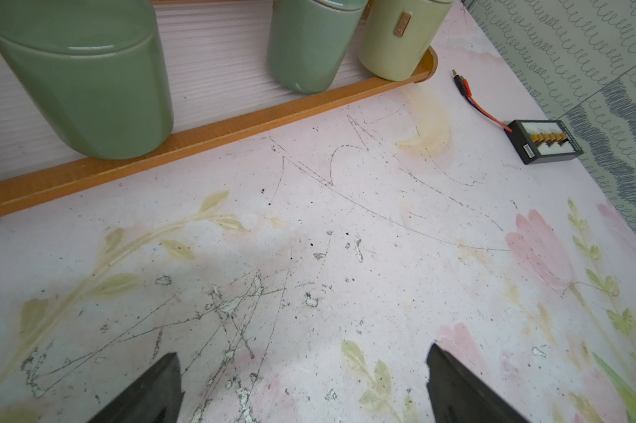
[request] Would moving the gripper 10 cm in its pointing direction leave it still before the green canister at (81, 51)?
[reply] no
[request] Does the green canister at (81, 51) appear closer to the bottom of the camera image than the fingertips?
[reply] no
